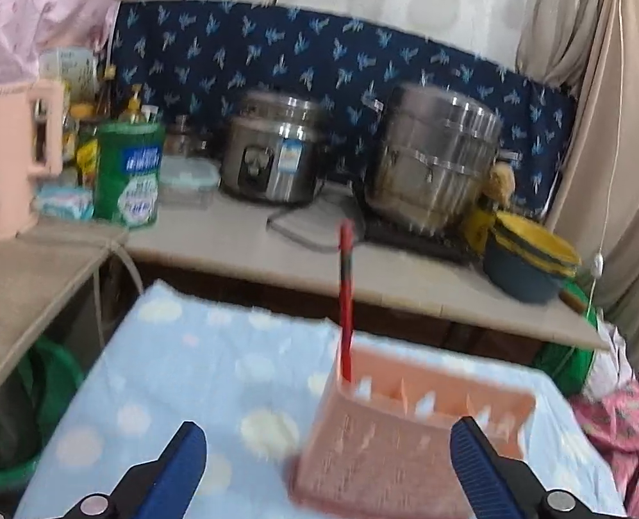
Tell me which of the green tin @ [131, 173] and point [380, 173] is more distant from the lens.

Point [380, 173].

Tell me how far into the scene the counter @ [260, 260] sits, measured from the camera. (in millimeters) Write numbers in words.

Six hundred sixty-nine millimetres.

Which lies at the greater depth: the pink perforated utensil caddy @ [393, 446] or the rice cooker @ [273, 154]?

The rice cooker.

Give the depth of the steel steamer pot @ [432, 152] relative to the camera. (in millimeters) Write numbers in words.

Seven hundred eighty millimetres.

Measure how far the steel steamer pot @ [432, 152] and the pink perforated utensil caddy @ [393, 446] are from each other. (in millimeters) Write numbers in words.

Six hundred sixty-two millimetres.

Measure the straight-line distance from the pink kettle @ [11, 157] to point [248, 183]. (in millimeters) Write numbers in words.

Five hundred twenty-three millimetres.

